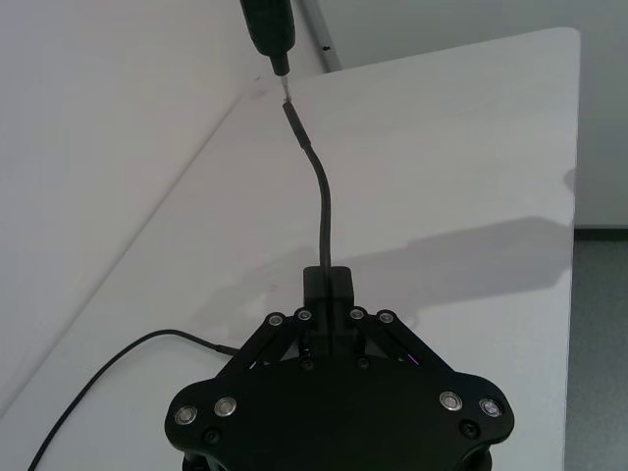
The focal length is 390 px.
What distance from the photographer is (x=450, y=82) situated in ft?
1.780

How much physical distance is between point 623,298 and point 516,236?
0.980 metres

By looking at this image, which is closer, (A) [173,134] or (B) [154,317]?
(B) [154,317]

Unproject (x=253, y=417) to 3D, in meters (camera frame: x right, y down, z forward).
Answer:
(-0.016, 0.049, 0.103)

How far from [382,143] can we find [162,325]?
0.337 m

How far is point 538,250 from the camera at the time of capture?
320 mm

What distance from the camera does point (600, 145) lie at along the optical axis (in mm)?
960

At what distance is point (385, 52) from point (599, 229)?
0.874m

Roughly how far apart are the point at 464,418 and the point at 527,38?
631 mm

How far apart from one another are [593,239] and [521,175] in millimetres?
1053

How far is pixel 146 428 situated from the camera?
0.314 metres

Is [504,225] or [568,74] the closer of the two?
[504,225]

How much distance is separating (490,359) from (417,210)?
16.9 cm

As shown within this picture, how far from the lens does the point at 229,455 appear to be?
3.69 inches

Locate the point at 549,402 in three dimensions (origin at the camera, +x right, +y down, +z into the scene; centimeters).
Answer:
(14.8, 10.4, 24.0)

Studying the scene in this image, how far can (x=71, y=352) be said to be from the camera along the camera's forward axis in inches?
16.17

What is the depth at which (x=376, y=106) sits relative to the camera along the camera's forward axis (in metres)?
0.574

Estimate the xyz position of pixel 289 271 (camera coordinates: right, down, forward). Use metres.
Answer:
(-0.023, 0.033, 0.381)

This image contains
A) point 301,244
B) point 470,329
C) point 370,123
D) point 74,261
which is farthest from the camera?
point 370,123

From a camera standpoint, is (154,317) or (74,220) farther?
(74,220)

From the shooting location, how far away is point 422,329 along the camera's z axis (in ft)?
0.977

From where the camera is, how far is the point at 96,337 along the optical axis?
1.341 feet

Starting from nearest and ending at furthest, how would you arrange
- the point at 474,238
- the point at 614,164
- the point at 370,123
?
the point at 474,238 → the point at 370,123 → the point at 614,164
